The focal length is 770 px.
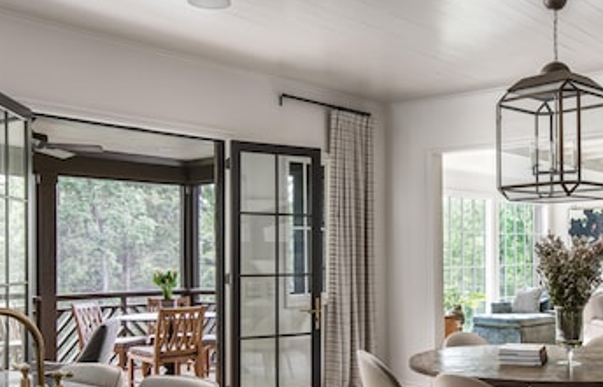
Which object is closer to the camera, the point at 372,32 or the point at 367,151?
the point at 372,32

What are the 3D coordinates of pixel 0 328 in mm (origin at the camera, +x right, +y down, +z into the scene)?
(-1596, 730, 4295)

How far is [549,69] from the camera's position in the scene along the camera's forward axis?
3.53 m

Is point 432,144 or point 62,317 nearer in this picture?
point 432,144

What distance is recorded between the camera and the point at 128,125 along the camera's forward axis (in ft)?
17.3

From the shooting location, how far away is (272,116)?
20.3ft

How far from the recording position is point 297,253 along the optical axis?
612cm

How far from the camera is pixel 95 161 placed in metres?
9.44

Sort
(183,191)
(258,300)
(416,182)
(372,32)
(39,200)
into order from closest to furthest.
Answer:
1. (372,32)
2. (258,300)
3. (416,182)
4. (39,200)
5. (183,191)

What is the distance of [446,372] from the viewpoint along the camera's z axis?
3.89 metres

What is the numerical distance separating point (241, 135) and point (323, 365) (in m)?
2.05

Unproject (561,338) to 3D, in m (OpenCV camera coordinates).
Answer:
(1.46, 0.81, 4.14)

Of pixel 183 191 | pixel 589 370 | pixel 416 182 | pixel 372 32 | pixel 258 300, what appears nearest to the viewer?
pixel 589 370

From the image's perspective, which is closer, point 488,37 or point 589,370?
point 589,370

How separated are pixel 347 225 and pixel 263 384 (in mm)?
1597

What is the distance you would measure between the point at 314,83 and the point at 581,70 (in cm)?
214

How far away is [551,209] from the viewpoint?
43.1 feet

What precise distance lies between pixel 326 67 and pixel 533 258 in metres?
8.27

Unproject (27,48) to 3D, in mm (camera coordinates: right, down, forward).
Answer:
(-1587, -840, 4809)

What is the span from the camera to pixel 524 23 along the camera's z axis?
182 inches

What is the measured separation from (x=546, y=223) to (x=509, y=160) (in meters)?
2.47

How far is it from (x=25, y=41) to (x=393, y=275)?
3.64m

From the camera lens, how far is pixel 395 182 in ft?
23.1
